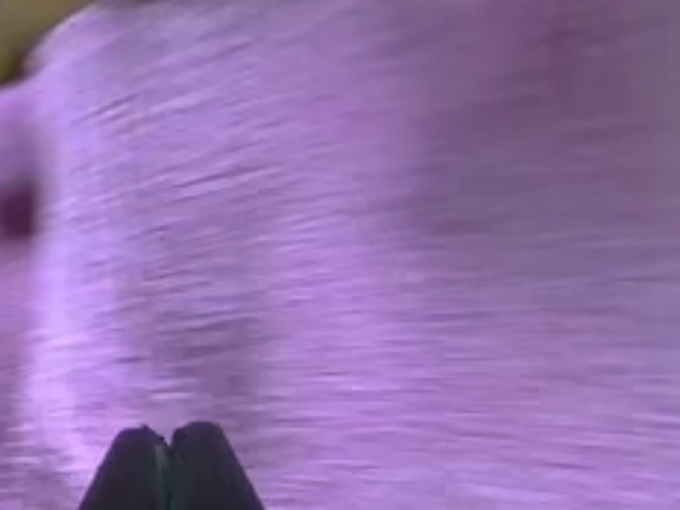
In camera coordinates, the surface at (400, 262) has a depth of 19.6 cm.
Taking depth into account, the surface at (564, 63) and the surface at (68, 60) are 9.8 cm apart.
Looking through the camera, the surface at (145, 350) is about 18.9 cm away.
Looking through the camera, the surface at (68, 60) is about 17.5 cm away.
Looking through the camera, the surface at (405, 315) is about 19.9 cm away.
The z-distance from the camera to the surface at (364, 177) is 19.0 cm.
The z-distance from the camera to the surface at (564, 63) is 19.7 cm.
